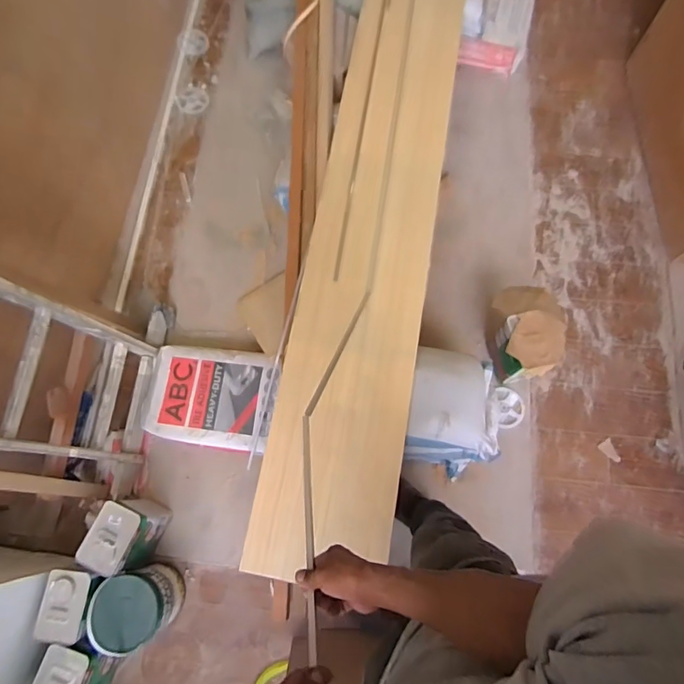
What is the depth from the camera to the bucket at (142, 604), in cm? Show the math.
Edge pixels: (89, 643), (179, 570)
Actual size across the line of sight ~ 29.8 cm
Size in pixels = sqrt((179 - 89)**2 + (643 - 570)**2) = 116 px
Focal length ~ 470 px
Depth = focal length * actual size / size in pixels = 470 * 29.8 / 116 = 120.7 cm
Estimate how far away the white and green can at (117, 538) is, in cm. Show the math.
Edge pixels: (142, 499), (102, 577)
Actual size across the line of sight ~ 23.5 cm
Size in pixels = sqrt((142 - 102)**2 + (577 - 499)**2) = 88 px
Depth = focal length * actual size / size in pixels = 470 * 23.5 / 88 = 125.5 cm
